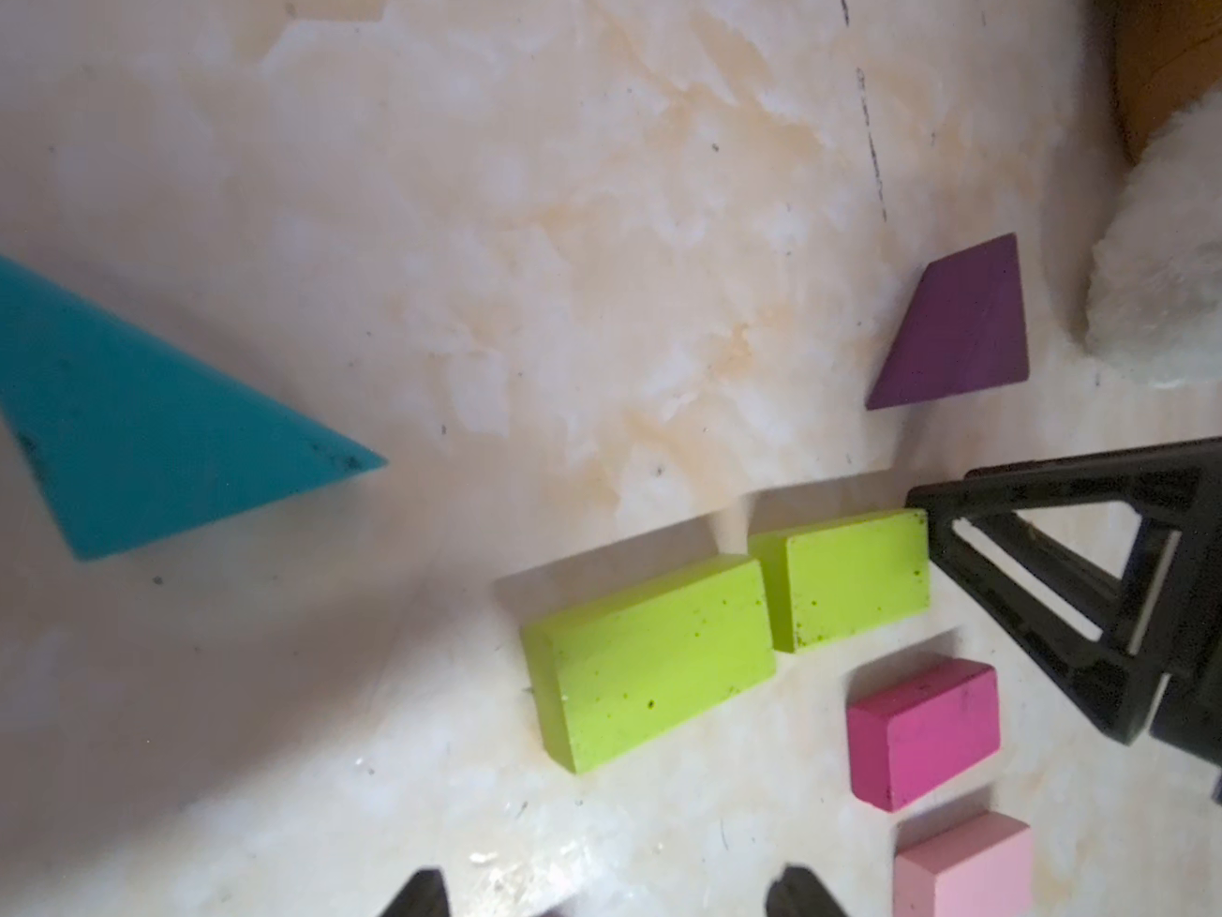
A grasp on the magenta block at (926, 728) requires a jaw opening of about 0.032 meters.
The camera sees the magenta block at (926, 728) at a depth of 0.195 meters.
